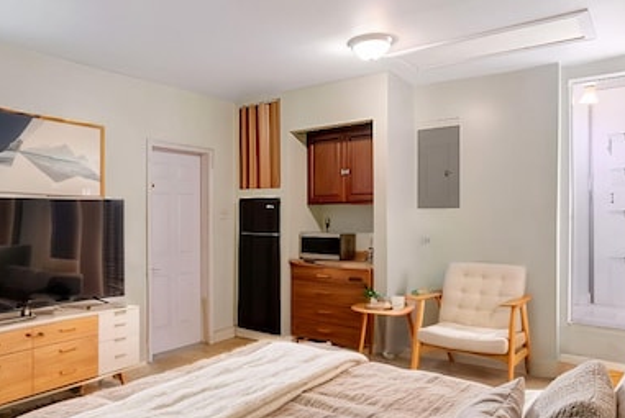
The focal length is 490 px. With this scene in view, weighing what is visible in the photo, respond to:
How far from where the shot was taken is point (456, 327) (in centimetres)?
424

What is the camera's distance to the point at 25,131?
3.27 meters

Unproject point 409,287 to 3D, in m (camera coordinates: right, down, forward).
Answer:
(0.86, 0.73, 4.69)

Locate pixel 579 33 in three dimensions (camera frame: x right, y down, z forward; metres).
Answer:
(1.71, -1.14, 3.50)

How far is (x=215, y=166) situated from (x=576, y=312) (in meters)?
3.62

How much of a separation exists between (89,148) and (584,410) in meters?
3.54

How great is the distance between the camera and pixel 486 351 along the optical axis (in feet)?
12.4

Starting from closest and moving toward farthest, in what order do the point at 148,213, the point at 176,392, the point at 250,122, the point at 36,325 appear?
the point at 176,392
the point at 36,325
the point at 148,213
the point at 250,122

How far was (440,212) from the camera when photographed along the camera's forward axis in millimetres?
4847

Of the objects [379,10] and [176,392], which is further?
[379,10]

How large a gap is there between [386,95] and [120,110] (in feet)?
7.51

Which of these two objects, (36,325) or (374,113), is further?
(374,113)

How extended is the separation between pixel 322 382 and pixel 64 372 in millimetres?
1875

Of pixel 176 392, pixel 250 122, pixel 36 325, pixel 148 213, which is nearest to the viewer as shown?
pixel 176 392

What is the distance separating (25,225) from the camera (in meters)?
3.02

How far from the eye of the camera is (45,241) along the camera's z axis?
3135 millimetres

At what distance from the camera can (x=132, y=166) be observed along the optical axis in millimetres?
4097

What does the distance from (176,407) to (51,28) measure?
2.50m

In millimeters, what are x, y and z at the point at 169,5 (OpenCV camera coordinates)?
(-824, -1160, 2739)

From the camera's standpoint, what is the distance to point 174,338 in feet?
15.2

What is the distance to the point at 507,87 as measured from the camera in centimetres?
450

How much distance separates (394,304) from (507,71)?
220 centimetres
